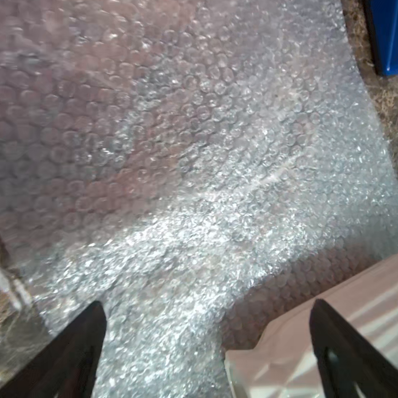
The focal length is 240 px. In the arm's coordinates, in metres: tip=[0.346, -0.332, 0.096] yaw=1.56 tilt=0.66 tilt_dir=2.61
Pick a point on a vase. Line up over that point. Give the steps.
Vase: at (391, 313)
Spot straight below the gripper: (167, 265)
Gap right in the image ≈ 0.147 m
Gap up in the image ≈ -0.032 m
Image right, in the arm's axes = (cos(yaw), sin(yaw)) = (cos(1.56), sin(1.56)) = (0.011, 1.000)
Image up, in the arm's axes = (-sin(yaw), cos(yaw)) = (-1.000, 0.011)
Move = gap right * image right + gap up * image up = 0.147 * (0.011, 1.000) + (-0.032) * (-1.000, 0.011) = (0.034, 0.147) m
New position = tip + move = (0.346, -0.332) + (0.034, 0.147) = (0.380, -0.185) m
Distance to move = sqrt(0.034^2 + 0.147^2) = 0.151 m
Lined up already (within 0.02 m)? 0.151 >= 0.02, so no
